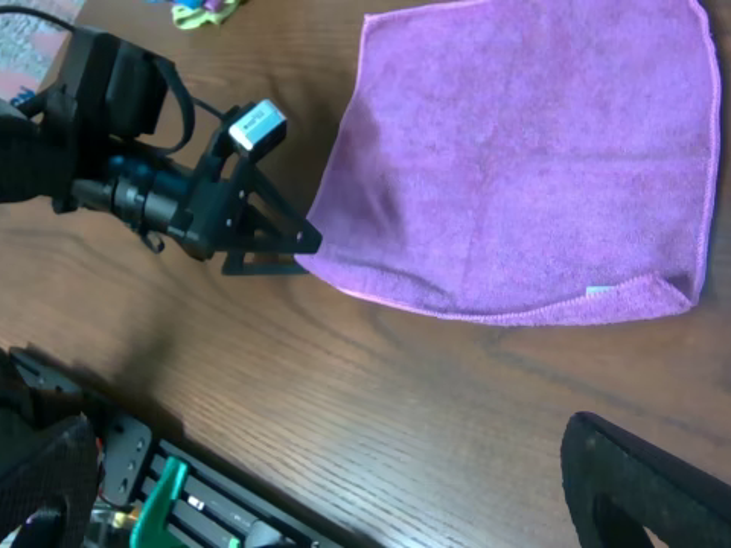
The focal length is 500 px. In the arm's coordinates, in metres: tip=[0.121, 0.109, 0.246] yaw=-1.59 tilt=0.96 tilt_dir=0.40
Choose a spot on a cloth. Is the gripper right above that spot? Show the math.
Cloth: pixel (512, 212)
Where the gripper would land: (535, 478)
Gap right in the image ≈ 0.012 m (measured in the arm's xy plane; from this camera angle, the point appears left of the landing spot)
Gap up in the image ≈ 0.181 m
Image right, in the arm's axes = (cos(yaw), sin(yaw)) = (cos(-1.59), sin(-1.59)) = (-0.019, -1.000)
Image up, in the arm's axes = (-sin(yaw), cos(yaw)) = (1.000, -0.019)
Move = gap right · image right + gap up · image up = 0.012 · (-0.019, -1.000) + 0.181 · (1.000, -0.019) = (0.181, -0.015) m
Goal = tip + move = (0.121, 0.109) + (0.181, -0.015) = (0.302, 0.094) m
Distance to move = √(0.181² + (-0.015)²) = 0.182 m
Lined up (within 0.02 m)? 0.182 ≥ 0.02, so no
